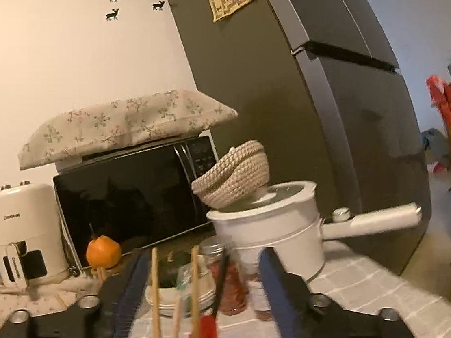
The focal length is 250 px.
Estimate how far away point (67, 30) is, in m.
0.83
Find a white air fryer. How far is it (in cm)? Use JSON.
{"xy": [23, 219], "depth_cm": 53.3}
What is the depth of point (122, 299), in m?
0.08
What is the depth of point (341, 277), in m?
0.41
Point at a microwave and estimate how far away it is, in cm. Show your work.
Position in the image: (134, 195)
Endpoints: (124, 150), (156, 242)
Span in the image = √((156 − 124)² + (242 − 150)²) = 97 px
Physical span ≈ 25.2 cm
Distance from the camera = focal length × physical span / span in the image = 250 × 25.2 / 97 = 64.9 cm
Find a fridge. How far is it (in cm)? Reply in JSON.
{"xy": [305, 65], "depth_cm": 54.4}
